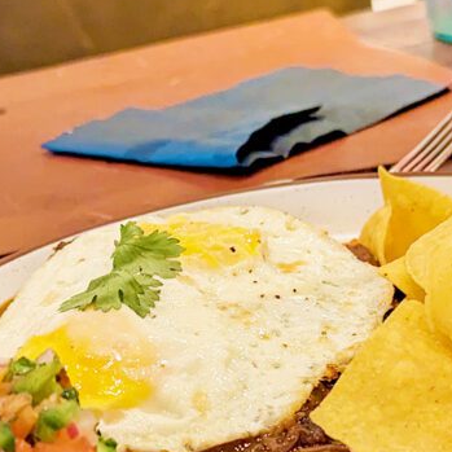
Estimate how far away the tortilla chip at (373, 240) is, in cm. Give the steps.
Edge pixels: (381, 207), (374, 264)
Physical size ~ 1.9 cm
Size in the image = sqrt((381 - 374)**2 + (264 - 207)**2) = 57 px
Focal length ~ 1570 px
Depth = focal length * physical size / size in the image = 1570 * 1.9 / 57 = 52.3 cm
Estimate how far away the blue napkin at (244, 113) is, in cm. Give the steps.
Edge pixels: (44, 148), (446, 90)
Physical size ~ 17.7 cm
Size in the image = sqrt((446 - 44)**2 + (148 - 90)**2) = 406 px
Depth = focal length * physical size / size in the image = 1570 * 17.7 / 406 = 68.4 cm
